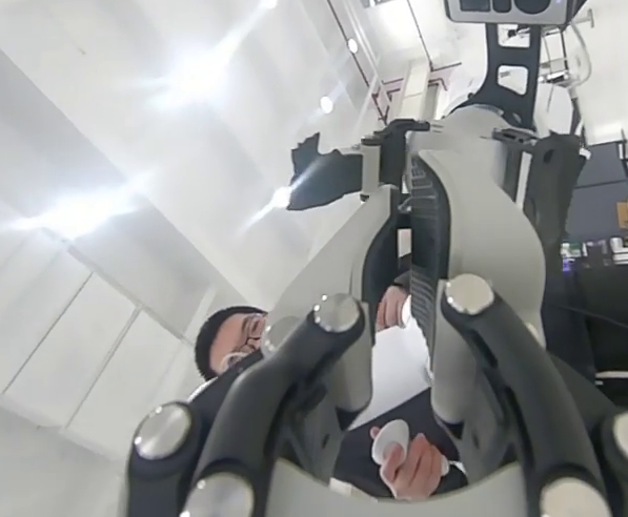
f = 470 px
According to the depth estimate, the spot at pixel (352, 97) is 6.7 metres from the camera.
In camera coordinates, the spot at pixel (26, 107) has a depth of 4.1 metres.
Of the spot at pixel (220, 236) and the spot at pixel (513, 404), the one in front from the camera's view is the spot at pixel (513, 404).
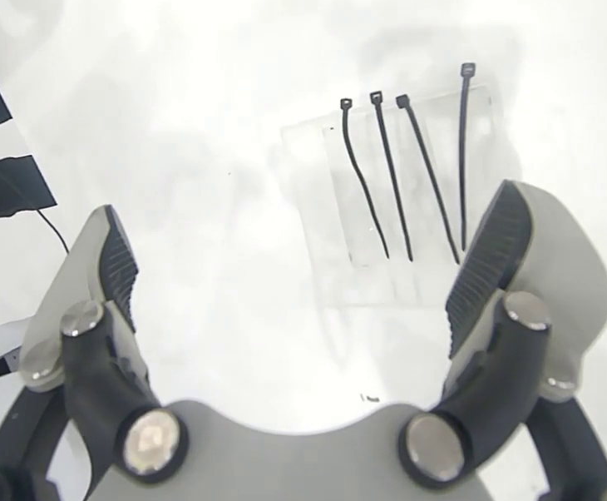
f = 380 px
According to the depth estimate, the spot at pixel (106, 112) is 0.3 metres from the camera.
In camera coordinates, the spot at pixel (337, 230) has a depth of 0.2 metres.
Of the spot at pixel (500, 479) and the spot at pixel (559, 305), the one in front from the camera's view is the spot at pixel (559, 305).
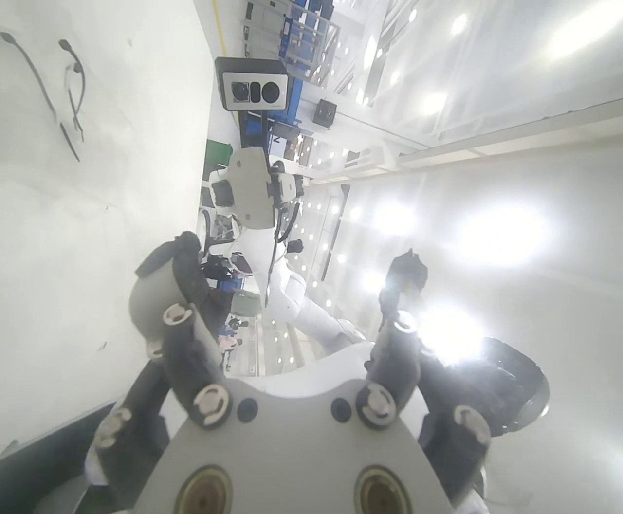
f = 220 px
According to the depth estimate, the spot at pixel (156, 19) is 0.3 metres from the camera.
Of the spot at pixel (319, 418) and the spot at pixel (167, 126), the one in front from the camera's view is the spot at pixel (319, 418).
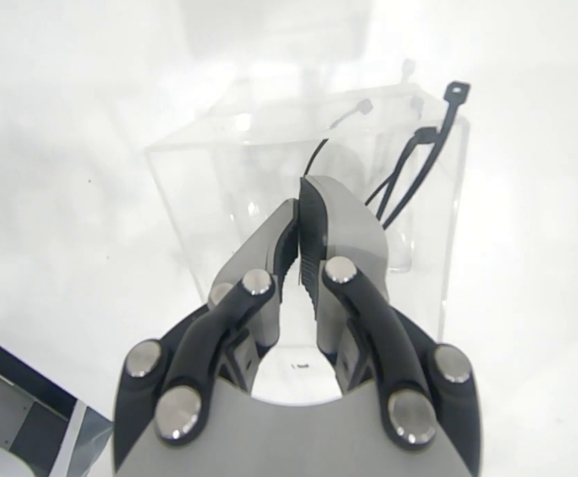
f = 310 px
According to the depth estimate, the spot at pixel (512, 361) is 0.2 metres from the camera.
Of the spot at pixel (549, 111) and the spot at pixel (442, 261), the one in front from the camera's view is the spot at pixel (549, 111).
